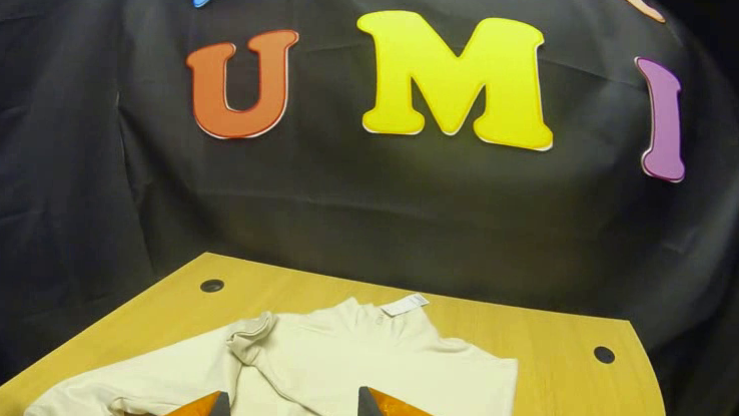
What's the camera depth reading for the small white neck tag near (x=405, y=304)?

Approx. 60.8 centimeters

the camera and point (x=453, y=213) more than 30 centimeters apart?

Yes

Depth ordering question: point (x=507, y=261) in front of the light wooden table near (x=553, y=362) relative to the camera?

No

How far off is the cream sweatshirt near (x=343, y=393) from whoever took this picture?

Approx. 36.0 centimeters

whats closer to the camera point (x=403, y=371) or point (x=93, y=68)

Point (x=403, y=371)

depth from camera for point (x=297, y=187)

Approx. 70.2 centimeters

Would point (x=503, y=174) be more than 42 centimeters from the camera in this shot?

Yes

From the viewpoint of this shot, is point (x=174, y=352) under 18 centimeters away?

No

